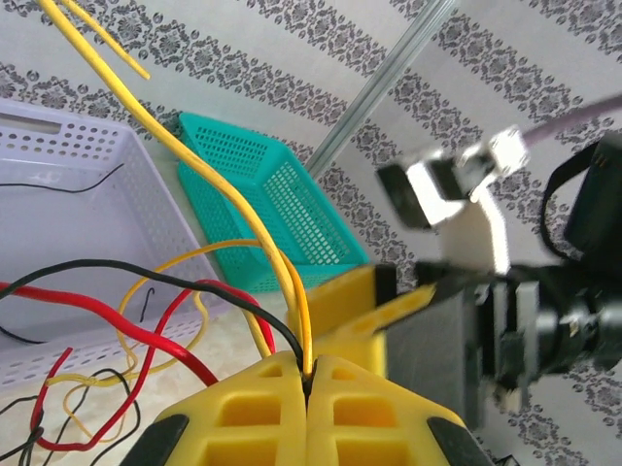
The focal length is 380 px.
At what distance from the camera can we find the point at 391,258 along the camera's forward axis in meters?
0.854

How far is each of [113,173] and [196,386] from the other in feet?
1.128

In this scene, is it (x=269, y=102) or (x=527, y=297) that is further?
(x=269, y=102)

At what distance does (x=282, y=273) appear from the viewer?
0.087m

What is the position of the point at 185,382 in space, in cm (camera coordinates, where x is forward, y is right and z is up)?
(42.8, -13.4, -16.5)

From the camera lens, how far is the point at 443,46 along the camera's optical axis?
0.769 metres

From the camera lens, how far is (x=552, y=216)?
2.155ft

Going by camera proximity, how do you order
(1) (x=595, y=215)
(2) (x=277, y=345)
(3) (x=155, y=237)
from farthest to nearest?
(2) (x=277, y=345), (3) (x=155, y=237), (1) (x=595, y=215)

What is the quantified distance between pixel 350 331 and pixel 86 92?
1.846 ft

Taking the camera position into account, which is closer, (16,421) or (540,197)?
(16,421)

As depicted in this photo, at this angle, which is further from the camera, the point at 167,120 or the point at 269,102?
the point at 269,102

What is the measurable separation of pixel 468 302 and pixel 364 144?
78.2cm

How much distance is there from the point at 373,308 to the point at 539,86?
649 millimetres

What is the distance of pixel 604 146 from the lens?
183 millimetres

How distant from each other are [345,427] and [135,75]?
2.049 feet

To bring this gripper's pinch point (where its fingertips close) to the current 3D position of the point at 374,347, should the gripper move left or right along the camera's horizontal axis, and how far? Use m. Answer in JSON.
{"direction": "right", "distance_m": 0.025}

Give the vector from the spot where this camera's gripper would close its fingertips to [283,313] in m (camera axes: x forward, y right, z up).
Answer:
(0.511, -0.034, -0.087)

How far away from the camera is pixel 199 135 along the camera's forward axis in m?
0.683

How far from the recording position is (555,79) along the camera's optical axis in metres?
0.649

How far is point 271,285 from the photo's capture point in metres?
0.581

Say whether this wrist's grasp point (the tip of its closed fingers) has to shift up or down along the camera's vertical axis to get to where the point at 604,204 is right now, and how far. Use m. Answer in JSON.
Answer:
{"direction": "up", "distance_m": 0.049}

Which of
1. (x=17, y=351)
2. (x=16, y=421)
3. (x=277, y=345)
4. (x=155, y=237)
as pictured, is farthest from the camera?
(x=277, y=345)

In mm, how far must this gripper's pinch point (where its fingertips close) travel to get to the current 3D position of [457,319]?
78

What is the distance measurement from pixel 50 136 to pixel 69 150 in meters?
0.032

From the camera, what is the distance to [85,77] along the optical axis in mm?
524

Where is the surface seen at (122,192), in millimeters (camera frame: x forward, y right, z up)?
(561, -267, 64)

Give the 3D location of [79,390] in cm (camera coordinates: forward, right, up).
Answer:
(35.8, -21.4, -14.7)
